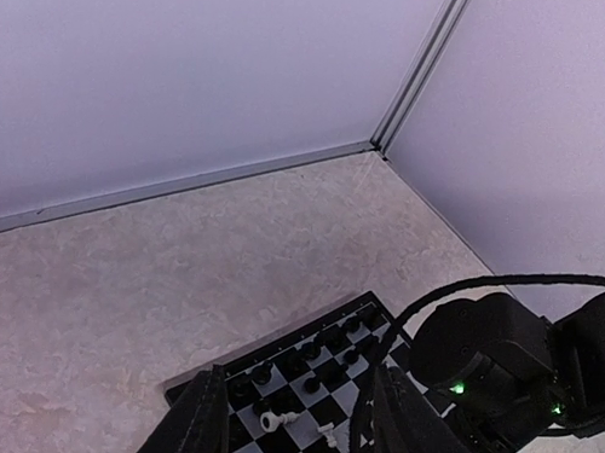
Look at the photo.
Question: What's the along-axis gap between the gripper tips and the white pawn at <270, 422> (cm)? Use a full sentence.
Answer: The forward distance from the fingertips along the approach axis to the white pawn at <270, 422> is 14.4 centimeters.

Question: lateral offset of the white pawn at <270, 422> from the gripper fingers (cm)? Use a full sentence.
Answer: I need to move sideways to line up with the white pawn at <270, 422>, and the move is 2.2 centimeters left.

